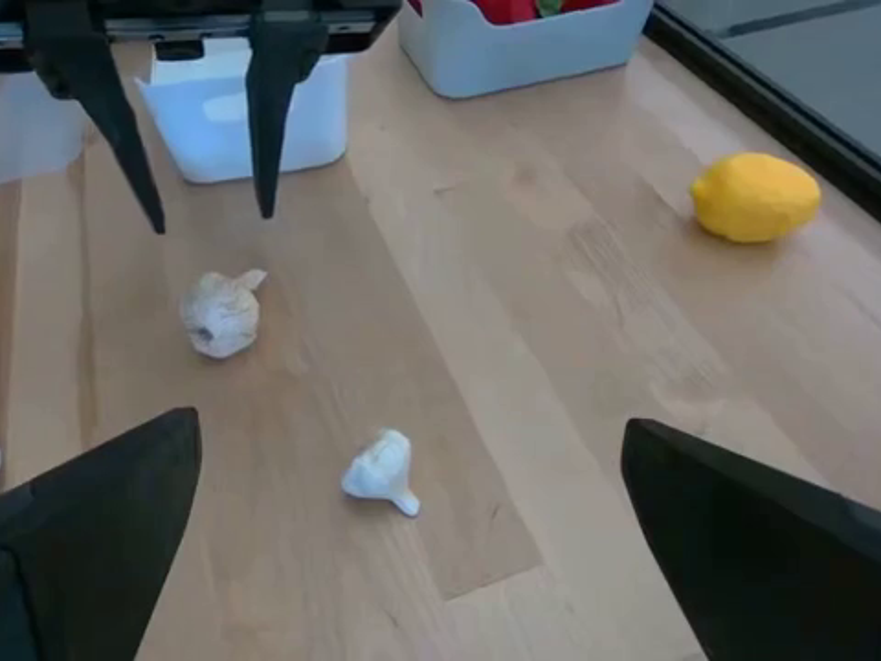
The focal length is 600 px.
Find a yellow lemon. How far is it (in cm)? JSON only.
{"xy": [757, 195], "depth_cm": 34.0}
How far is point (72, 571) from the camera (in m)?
0.066
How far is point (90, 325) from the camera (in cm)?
35.5
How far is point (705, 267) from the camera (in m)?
0.358
